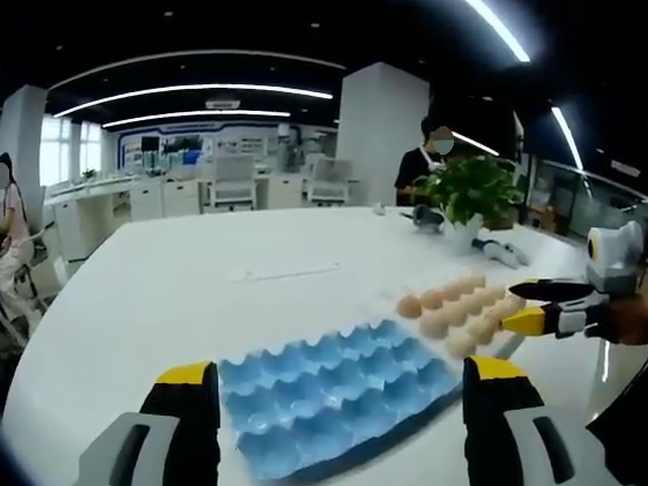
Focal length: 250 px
depth reading for the spot at pixel <385, 103> (meters) = 2.9
depth reading for the spot at pixel <221, 170> (meters) = 2.2
depth reading for the spot at pixel <430, 426> (meters) = 0.2
depth reading for the spot at pixel <302, 197> (meters) = 2.8
depth reading for the spot at pixel <236, 261> (meters) = 0.5
